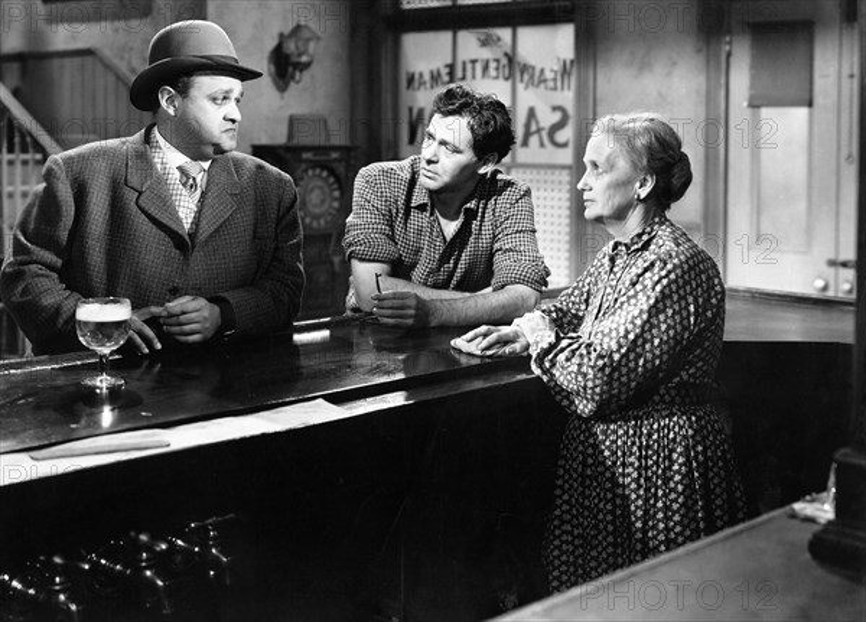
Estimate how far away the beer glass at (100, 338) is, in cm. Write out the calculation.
Edges: (103, 298), (103, 392)
True size ~ 20.6 cm
Size in pixels = 392 - 298 = 94 px
Focal length ~ 1240 px
Depth = focal length * true size / size in pixels = 1240 * 20.6 / 94 = 271.7 cm
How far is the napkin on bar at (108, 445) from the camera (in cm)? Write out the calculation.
Edges: (28, 454), (168, 439)
True size ~ 25.7 cm
Size in pixels = sqrt((168 - 28)**2 + (454 - 439)**2) = 141 px
Depth = focal length * true size / size in pixels = 1240 * 25.7 / 141 = 226.0 cm
